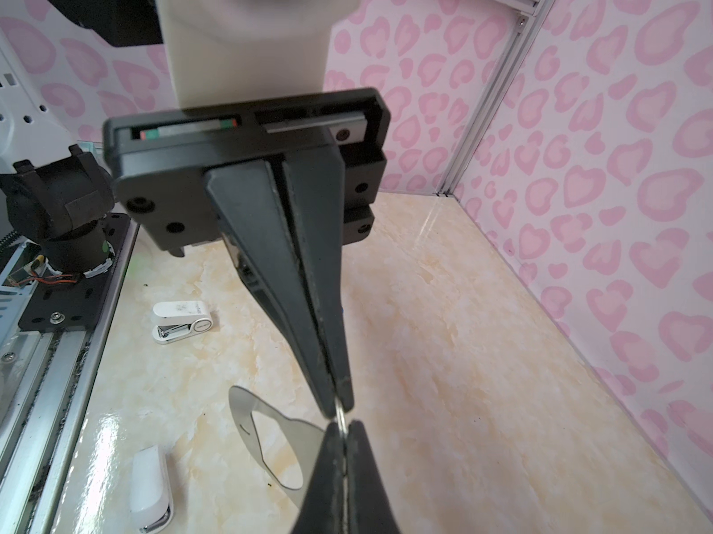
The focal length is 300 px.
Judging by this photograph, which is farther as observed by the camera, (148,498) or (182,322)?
(182,322)

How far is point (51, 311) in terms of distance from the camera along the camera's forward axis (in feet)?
1.086

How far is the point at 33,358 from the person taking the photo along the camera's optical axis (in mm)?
303

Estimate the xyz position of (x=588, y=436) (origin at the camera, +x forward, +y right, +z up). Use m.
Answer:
(0.430, 0.322, -0.221)

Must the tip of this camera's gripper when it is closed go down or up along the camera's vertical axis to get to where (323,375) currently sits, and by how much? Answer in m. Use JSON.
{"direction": "up", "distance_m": 0.020}

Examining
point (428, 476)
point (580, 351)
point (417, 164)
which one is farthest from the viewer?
point (417, 164)

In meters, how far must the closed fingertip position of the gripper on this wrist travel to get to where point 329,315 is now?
0.037

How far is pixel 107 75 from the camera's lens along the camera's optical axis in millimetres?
516

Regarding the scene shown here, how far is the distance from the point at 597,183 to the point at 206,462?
702 millimetres

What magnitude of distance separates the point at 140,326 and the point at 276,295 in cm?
36.6

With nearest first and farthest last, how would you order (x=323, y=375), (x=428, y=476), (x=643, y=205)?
(x=323, y=375) → (x=428, y=476) → (x=643, y=205)

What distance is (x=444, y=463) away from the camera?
0.352 meters

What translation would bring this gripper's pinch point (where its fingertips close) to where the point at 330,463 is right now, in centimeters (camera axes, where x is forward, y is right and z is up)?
(-2.0, -0.1, 0.5)

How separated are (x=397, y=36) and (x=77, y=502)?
789 millimetres

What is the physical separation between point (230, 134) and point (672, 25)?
27.02 inches

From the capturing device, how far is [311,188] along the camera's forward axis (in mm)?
99

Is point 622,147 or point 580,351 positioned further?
point 580,351

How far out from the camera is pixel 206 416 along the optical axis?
315 millimetres

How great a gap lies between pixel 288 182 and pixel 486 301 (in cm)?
54.6

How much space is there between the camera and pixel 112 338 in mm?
340

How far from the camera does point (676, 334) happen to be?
1.486ft

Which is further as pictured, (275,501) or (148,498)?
(275,501)

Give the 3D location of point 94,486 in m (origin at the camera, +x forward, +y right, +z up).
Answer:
(0.254, -0.233, -0.182)

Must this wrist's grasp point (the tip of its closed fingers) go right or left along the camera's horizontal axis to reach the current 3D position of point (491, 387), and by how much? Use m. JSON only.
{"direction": "right", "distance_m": 0.200}

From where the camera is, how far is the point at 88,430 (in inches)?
10.94

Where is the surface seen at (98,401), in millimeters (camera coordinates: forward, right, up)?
(296, -267, -129)

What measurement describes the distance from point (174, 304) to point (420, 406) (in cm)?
32.5
